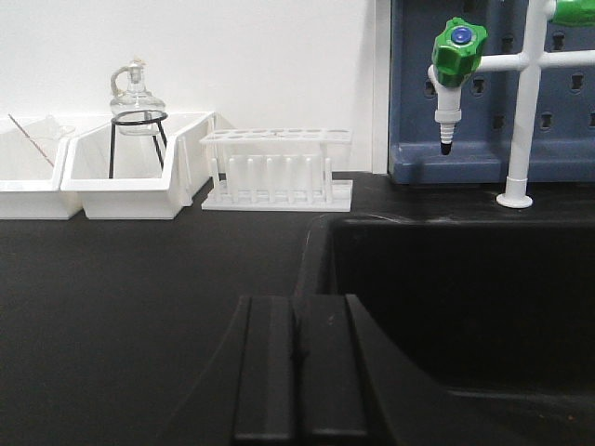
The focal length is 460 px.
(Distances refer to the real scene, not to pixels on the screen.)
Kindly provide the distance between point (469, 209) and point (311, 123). 30.7 centimeters
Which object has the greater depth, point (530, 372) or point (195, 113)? Point (195, 113)
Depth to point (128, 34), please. 76.8 centimeters
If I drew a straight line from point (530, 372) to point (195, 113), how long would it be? 65.5 centimeters
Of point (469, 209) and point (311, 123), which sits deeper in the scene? Point (311, 123)
